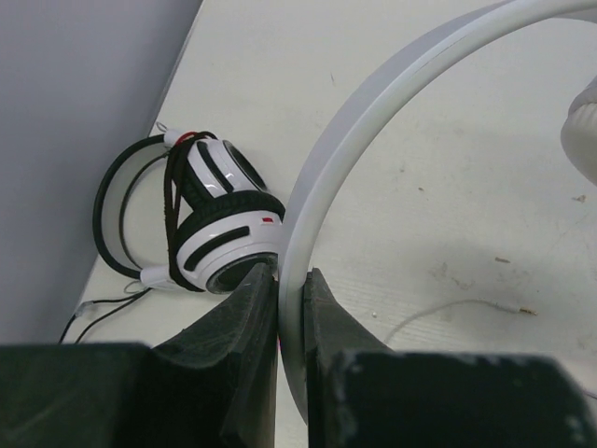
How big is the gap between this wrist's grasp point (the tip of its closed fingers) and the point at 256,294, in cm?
4.1

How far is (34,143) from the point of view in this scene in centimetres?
37.3

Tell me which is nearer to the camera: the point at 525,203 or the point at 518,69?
the point at 525,203

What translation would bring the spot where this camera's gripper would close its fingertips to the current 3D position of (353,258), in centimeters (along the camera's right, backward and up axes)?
(5.5, -23.2, -1.4)

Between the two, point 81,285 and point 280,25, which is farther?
point 280,25

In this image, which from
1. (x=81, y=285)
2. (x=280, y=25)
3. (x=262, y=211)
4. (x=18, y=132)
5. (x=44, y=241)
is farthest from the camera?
(x=280, y=25)

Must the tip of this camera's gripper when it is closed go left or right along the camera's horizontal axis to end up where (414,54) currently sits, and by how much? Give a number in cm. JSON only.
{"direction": "right", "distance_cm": 3.3}

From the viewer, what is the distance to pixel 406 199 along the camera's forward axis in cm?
39.0

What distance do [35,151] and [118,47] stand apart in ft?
0.492

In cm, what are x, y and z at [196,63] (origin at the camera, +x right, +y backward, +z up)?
(-12.4, -49.3, 19.4)

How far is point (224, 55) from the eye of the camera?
490 millimetres

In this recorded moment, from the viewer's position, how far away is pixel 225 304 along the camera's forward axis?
10.1 centimetres

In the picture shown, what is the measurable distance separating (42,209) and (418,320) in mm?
371

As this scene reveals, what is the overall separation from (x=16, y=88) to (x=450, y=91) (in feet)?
1.332

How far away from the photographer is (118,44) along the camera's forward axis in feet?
1.448

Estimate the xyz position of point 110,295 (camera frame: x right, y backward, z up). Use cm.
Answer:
(-19.3, -41.5, -7.3)

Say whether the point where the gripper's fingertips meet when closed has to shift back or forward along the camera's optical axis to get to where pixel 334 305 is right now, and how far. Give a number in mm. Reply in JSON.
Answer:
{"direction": "back", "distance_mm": 48}

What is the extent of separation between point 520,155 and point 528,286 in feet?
0.415

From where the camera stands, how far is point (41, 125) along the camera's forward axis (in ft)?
1.230

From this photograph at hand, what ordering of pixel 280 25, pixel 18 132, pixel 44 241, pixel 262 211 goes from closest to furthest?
pixel 262 211
pixel 18 132
pixel 44 241
pixel 280 25

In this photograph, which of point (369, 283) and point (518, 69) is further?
point (518, 69)

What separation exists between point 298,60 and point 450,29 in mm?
393

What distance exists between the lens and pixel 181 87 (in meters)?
0.485

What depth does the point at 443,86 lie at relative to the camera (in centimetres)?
42.1

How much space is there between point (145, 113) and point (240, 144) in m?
0.147

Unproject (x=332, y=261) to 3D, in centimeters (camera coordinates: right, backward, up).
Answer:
(3.3, -38.4, -3.6)

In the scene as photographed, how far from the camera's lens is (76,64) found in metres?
0.398
